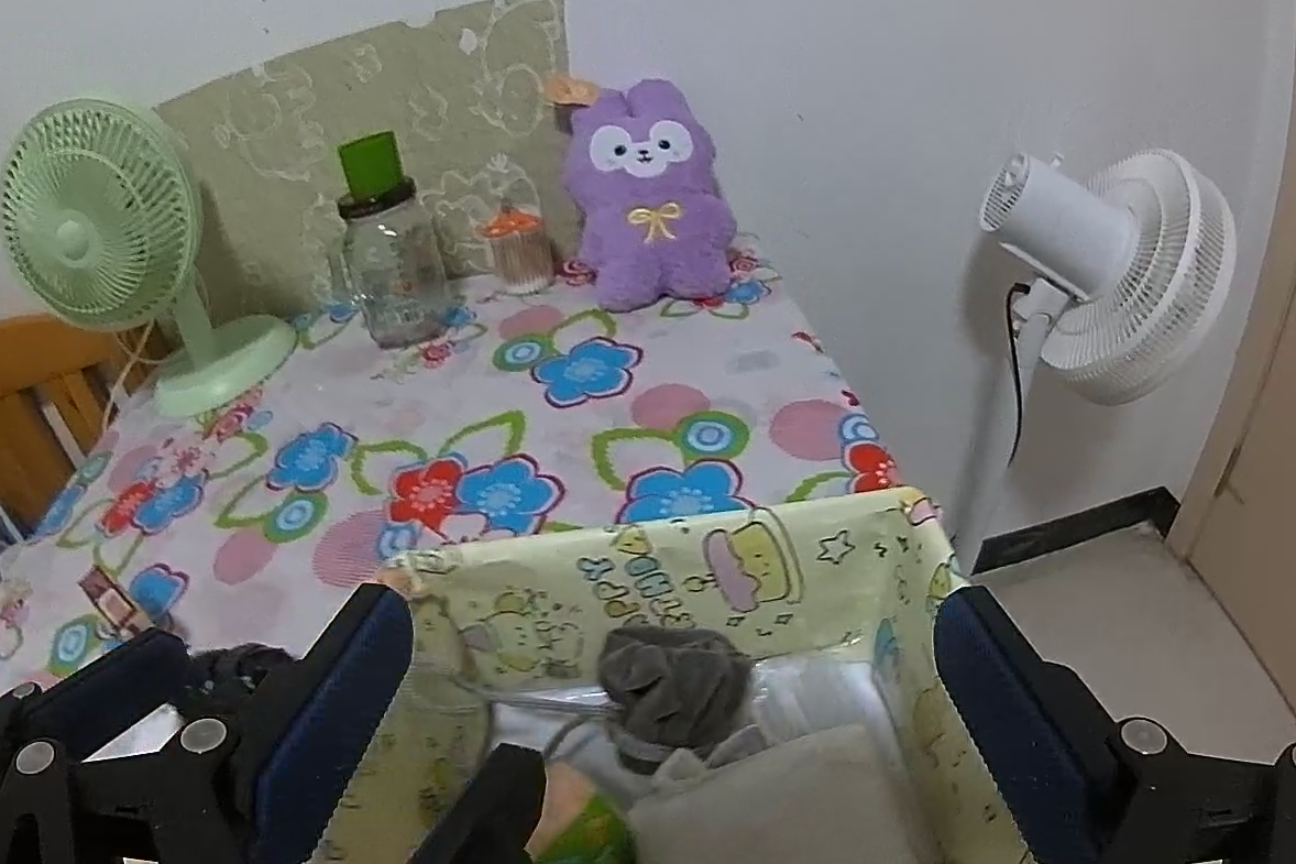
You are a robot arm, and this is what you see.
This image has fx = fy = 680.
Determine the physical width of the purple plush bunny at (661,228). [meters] 0.120 m
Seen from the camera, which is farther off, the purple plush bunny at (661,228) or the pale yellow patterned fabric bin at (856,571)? the purple plush bunny
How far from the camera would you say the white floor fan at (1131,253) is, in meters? 0.552 m
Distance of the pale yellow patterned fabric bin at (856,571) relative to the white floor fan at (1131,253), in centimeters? 54.2 cm
